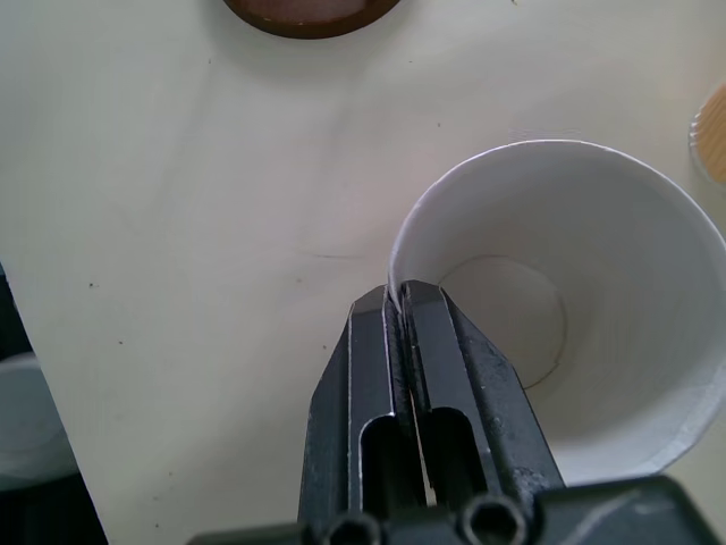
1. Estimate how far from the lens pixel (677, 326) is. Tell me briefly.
Roughly 95 mm.
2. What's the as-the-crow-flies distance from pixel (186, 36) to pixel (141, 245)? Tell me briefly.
Somewhere around 93 mm.
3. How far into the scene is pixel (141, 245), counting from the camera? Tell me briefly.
That's 172 mm.
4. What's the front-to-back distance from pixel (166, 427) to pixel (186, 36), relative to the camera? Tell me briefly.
About 30 mm further away.
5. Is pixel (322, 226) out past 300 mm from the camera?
no
